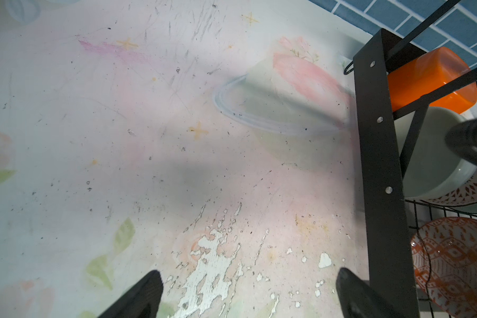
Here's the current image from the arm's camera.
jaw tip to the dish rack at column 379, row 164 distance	24.4 cm
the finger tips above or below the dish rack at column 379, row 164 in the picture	below
